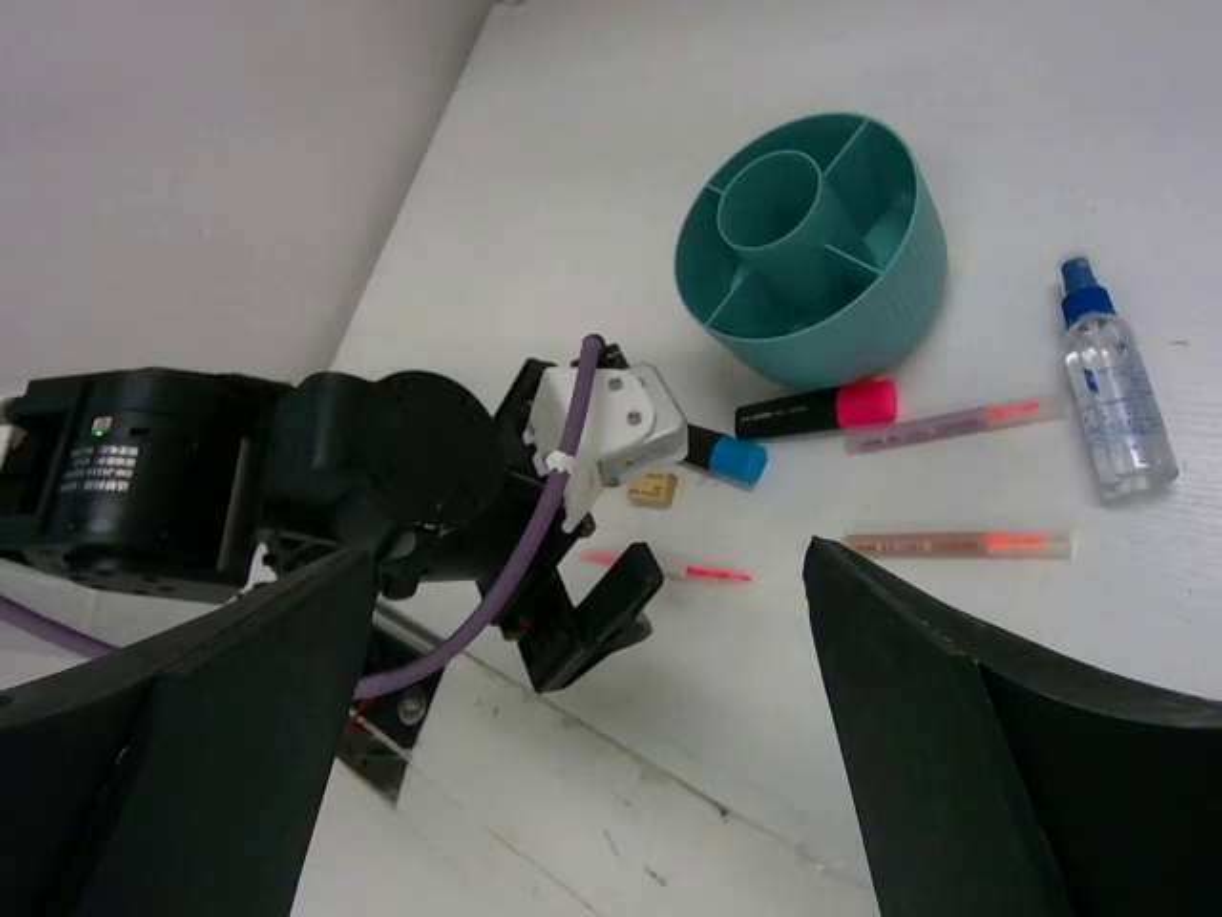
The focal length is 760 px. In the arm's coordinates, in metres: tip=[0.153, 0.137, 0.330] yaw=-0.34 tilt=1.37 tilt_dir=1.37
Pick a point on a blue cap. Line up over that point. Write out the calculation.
Blue cap: pixel (1089, 297)
Going straight down, the gripper lands at: (965, 721)
Error right in the picture ~ 0.109 m
Error up in the picture ~ 0.196 m
Picture right, in the arm's axes = (cos(yaw), sin(yaw)) = (cos(-0.34), sin(-0.34)) = (0.943, -0.333)
Picture up, in the arm's axes = (-sin(yaw), cos(yaw)) = (0.333, 0.943)
Move = error right * picture right + error up * picture up = 0.109 * (0.943, -0.333) + 0.196 * (0.333, 0.943) = (0.168, 0.149) m
Goal = tip + move = (0.153, 0.137) + (0.168, 0.149) = (0.321, 0.286) m
Length of the move = sqrt(0.168**2 + 0.149**2) = 0.225 m
Lined up before the move (within 0.02 m)? 0.225 >= 0.02, so no
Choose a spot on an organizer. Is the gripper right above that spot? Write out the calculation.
Organizer: pixel (812, 239)
Going straight down, the gripper lands at: (965, 721)
Error right in the picture ~ -0.003 m
Error up in the picture ~ 0.233 m
Picture right, in the arm's axes = (cos(yaw), sin(yaw)) = (cos(-0.34), sin(-0.34)) = (0.943, -0.333)
Picture up, in the arm's axes = (-sin(yaw), cos(yaw)) = (0.333, 0.943)
Move = error right * picture right + error up * picture up = -0.003 * (0.943, -0.333) + 0.233 * (0.333, 0.943) = (0.075, 0.221) m
Goal = tip + move = (0.153, 0.137) + (0.075, 0.221) = (0.228, 0.358) m
Length of the move = sqrt(0.075**2 + 0.221**2) = 0.233 m
Lined up (within 0.02 m)? 0.233 >= 0.02, so no
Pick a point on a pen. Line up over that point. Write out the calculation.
Pen: pixel (1003, 415)
Going straight down, the gripper lands at: (965, 721)
Error right in the picture ~ 0.054 m
Error up in the picture ~ 0.154 m
Picture right, in the arm's axes = (cos(yaw), sin(yaw)) = (cos(-0.34), sin(-0.34)) = (0.943, -0.333)
Picture up, in the arm's axes = (-sin(yaw), cos(yaw)) = (0.333, 0.943)
Move = error right * picture right + error up * picture up = 0.054 * (0.943, -0.333) + 0.154 * (0.333, 0.943) = (0.102, 0.127) m
Goal = tip + move = (0.153, 0.137) + (0.102, 0.127) = (0.255, 0.264) m
Length of the move = sqrt(0.102**2 + 0.127**2) = 0.163 m
Lined up before the move (within 0.02 m)? 0.163 >= 0.02, so no
